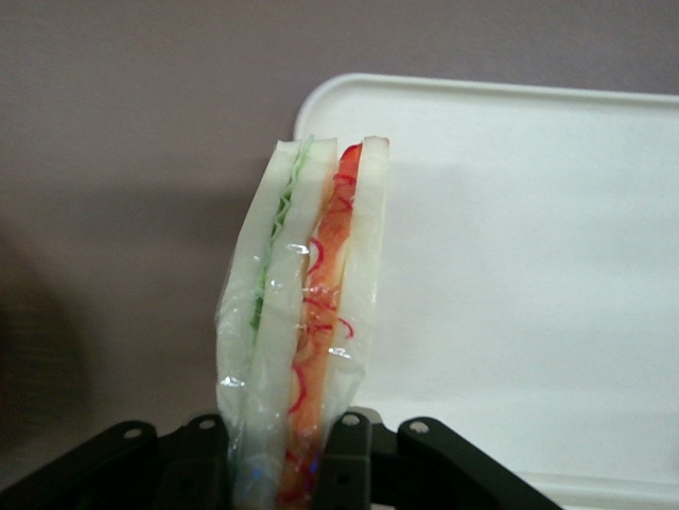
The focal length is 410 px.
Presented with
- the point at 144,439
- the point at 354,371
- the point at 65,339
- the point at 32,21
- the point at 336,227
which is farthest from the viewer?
the point at 65,339

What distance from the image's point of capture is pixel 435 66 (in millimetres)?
228

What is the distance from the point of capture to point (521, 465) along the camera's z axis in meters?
0.287

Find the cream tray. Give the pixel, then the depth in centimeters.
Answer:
[510, 266], 25.2 centimeters

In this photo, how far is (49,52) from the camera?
0.234 metres

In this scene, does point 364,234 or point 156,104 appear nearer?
point 364,234

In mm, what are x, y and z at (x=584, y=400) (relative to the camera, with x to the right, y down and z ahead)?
(161, 93, 273)

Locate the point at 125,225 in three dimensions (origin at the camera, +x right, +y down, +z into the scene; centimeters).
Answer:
(-13.6, -2.2, 25.8)

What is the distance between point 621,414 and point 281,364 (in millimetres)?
262

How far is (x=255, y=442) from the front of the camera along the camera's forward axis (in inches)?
4.69

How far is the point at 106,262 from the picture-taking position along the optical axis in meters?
0.264

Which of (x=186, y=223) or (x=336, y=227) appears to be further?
(x=186, y=223)

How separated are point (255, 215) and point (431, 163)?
122mm

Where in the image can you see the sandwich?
[308,308]

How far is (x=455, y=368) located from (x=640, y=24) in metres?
0.220

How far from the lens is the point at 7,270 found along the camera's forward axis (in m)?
0.267

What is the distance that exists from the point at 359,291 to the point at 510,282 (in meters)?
0.148

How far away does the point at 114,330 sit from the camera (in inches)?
10.85

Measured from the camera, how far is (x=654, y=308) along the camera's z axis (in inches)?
10.08
